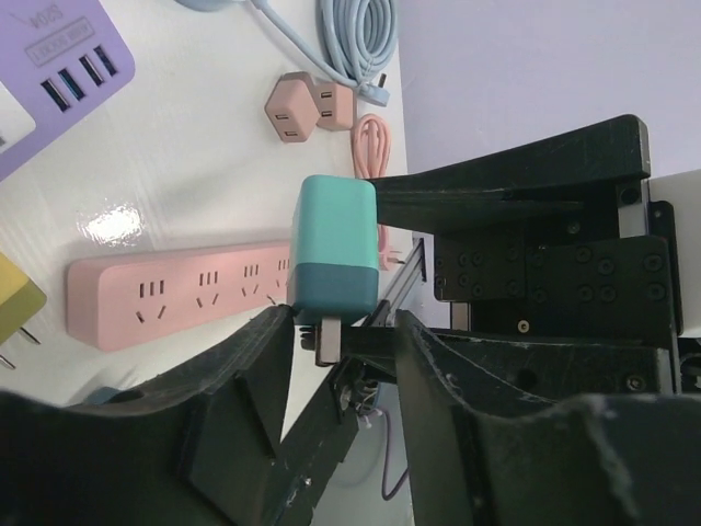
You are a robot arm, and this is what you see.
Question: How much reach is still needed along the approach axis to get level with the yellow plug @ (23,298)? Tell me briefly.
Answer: Roughly 1.5 cm ahead of the tips.

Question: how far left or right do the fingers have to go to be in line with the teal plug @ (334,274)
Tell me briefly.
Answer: For the teal plug @ (334,274): 0.2 cm to the left.

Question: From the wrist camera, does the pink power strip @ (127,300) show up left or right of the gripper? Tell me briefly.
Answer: Left for the pink power strip.

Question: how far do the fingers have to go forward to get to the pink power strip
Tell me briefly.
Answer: 3.9 cm more.

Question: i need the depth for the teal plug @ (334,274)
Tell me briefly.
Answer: About 13.3 cm.

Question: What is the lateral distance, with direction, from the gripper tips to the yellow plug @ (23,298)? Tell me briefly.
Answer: Around 13.1 cm to the left.

